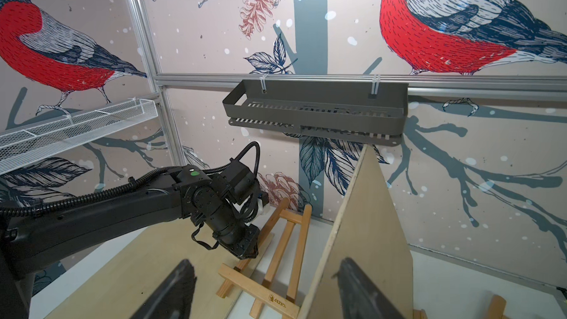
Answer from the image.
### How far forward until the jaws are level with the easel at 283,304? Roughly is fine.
About 7 in, forward only.

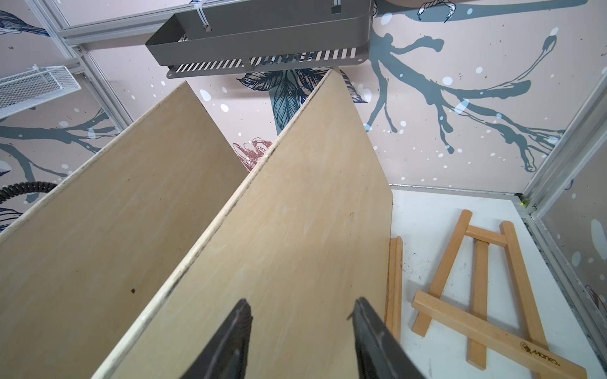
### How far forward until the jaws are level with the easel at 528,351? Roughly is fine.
About 4 in, forward only.

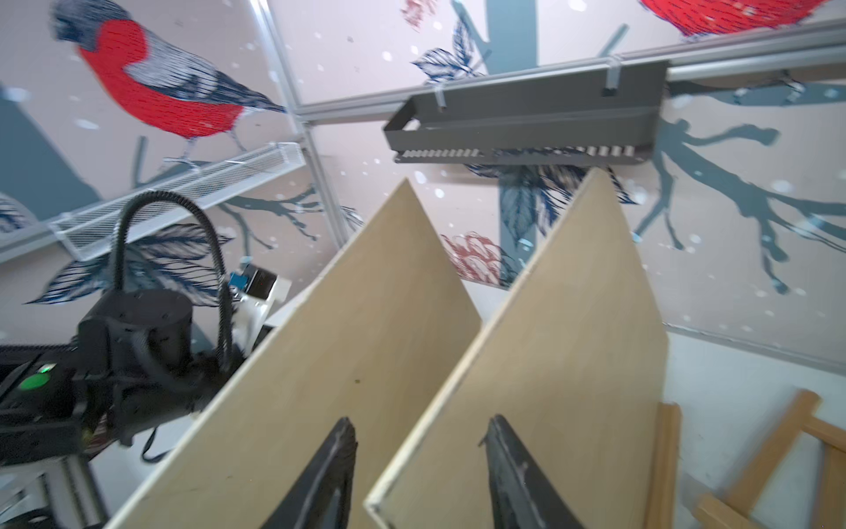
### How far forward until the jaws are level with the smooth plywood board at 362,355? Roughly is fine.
About 6 in, forward only.

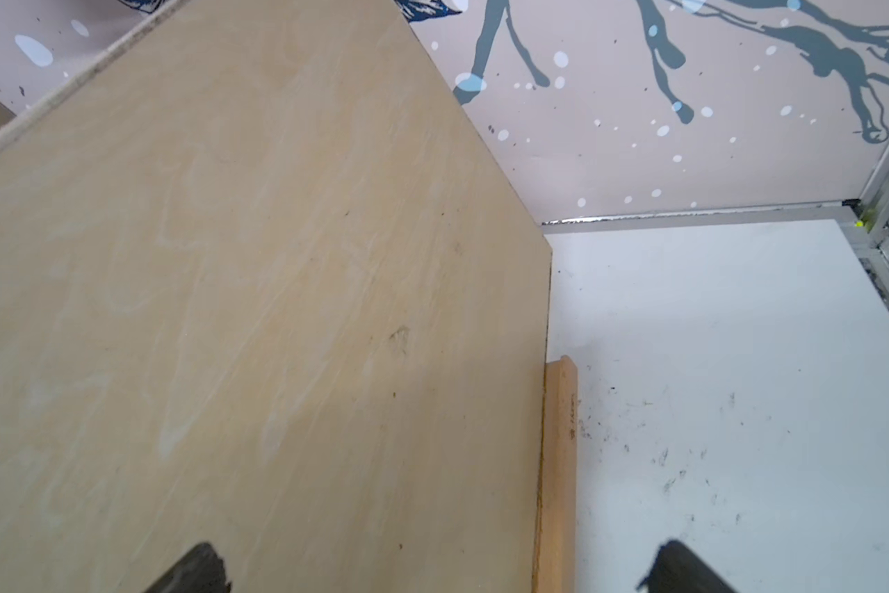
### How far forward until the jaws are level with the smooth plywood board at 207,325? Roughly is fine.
About 3 in, forward only.

